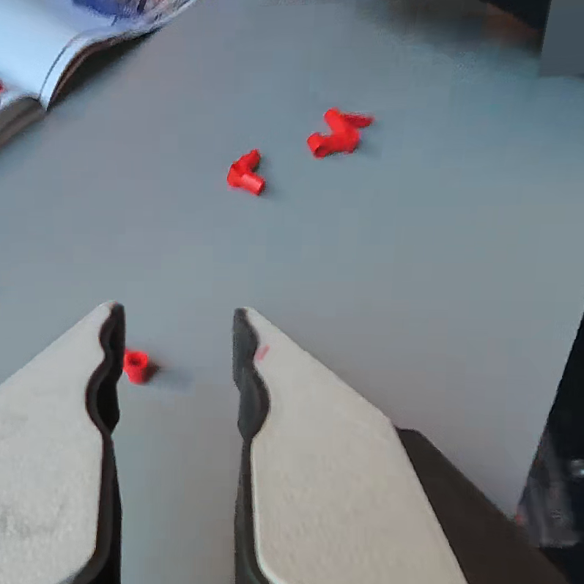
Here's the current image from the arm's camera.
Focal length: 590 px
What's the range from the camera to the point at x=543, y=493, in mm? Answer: around 288mm
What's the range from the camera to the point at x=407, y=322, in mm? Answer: around 236mm
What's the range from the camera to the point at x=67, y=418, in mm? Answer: around 88mm
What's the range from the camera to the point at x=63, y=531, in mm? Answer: around 69mm
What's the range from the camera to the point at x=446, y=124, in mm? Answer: around 324mm
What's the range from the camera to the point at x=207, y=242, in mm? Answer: around 236mm
